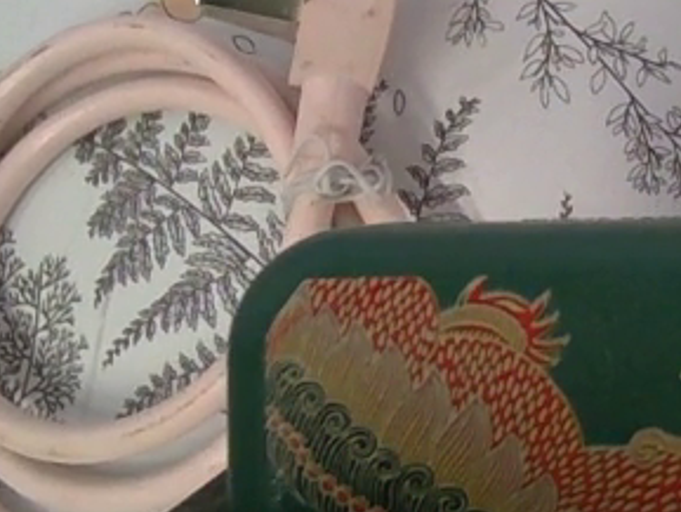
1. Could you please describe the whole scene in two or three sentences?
A pale pink cable lies coiled on the left, held with a thin, clear-looking tie, with its plug near the top of the photo. At the lower right is a dark green object with rounded corners, decorated with red and gold scales and dark green curls. Both rest on a whitish surface printed with dark fern and leaf drawings.
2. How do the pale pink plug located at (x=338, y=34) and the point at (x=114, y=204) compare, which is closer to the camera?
pale pink plug located at (x=338, y=34)
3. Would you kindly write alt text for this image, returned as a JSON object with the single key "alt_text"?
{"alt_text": "A coiled pale pink cable beside a dark green object with a red and gold scaly design, on a white surface printed with leafy sprigs."}
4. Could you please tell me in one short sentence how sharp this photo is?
The photo is a little soft and grainy, though the main shapes and patterns are still clear.
